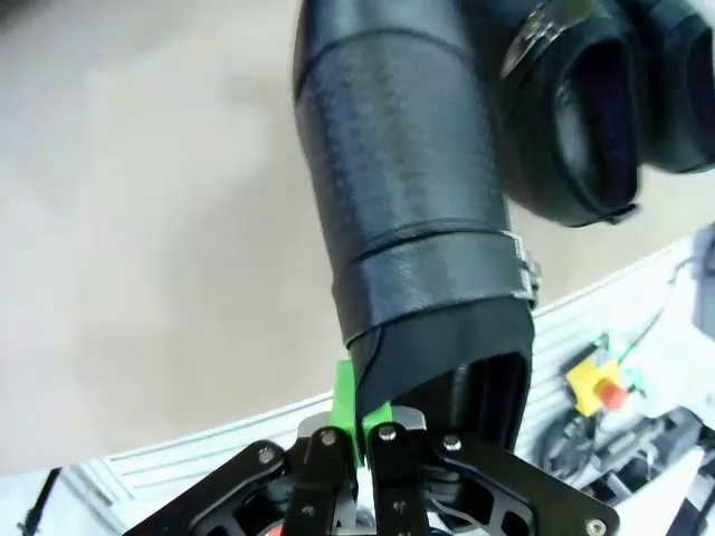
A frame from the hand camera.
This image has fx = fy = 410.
What's the camera depth reading for the spot at 461,127? Measure in inches. Just the number. Answer: 5.0
What's the camera depth reading for the spot at 222,438? Measure in inches. Just the number. Answer: 18.7
What's the camera depth reading for the spot at 169,214? Measure in inches. Just the number. Answer: 9.6
What's the camera depth reading for the spot at 272,102? Measure in inches. Just the number. Answer: 9.1
